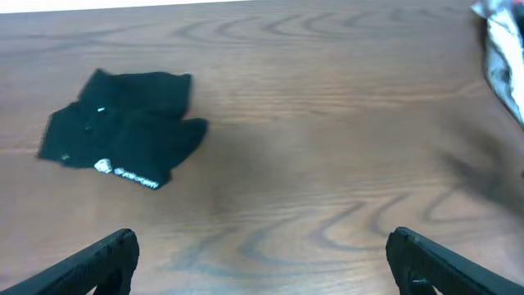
Am I, at my fingertips, closer than 250 mm to the black knit cloth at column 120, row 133?
=> No.
